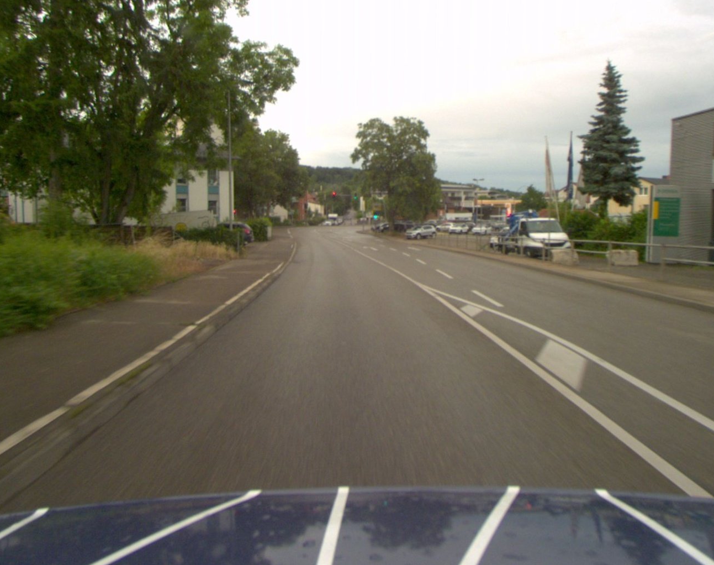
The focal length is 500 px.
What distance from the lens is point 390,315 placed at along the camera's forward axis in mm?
9563

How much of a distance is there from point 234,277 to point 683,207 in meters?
20.7

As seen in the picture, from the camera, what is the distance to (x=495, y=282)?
14589mm

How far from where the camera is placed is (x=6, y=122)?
1804cm

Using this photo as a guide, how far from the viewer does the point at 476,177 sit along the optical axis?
73551 millimetres

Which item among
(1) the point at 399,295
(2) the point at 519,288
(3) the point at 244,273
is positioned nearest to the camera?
(1) the point at 399,295

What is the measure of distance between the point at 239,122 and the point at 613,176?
2250 cm

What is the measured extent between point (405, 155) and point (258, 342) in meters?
60.6

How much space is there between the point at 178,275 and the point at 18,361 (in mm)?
8122

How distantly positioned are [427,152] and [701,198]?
42739 millimetres

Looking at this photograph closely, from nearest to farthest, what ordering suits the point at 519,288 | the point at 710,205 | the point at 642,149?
the point at 519,288, the point at 710,205, the point at 642,149

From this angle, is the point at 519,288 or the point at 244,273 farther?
the point at 244,273

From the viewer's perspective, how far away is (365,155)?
62.8m

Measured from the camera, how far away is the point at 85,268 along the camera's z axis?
9350 millimetres

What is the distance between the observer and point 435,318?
8990 millimetres

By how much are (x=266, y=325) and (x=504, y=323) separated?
4.05 meters

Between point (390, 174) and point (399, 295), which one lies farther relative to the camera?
point (390, 174)

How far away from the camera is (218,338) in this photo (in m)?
7.96

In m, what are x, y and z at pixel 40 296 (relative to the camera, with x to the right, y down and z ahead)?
(-4.73, 0.20, 7.44)

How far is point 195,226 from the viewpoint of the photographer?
84.7ft

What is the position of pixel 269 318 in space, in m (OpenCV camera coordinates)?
(-1.69, 0.66, 9.70)

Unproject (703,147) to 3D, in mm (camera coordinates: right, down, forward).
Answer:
(15536, -6050, 22452)

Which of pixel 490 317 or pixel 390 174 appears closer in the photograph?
pixel 490 317
